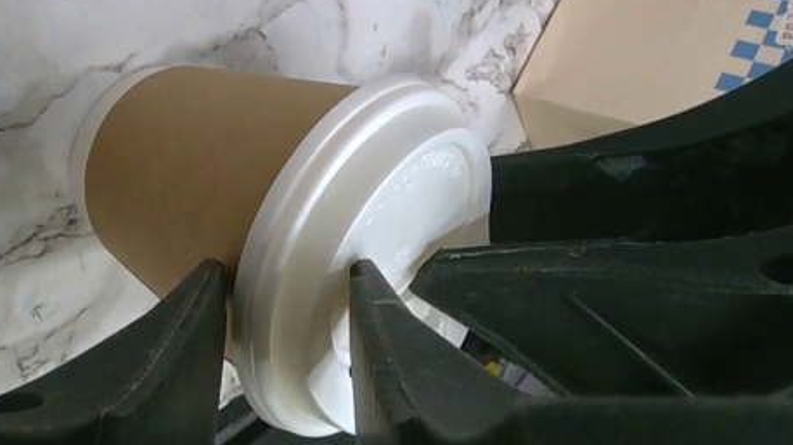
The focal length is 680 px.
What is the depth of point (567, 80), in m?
0.405
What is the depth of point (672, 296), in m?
0.157
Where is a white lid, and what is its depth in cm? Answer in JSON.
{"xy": [385, 184], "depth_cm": 14.1}
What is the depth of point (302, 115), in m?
0.149
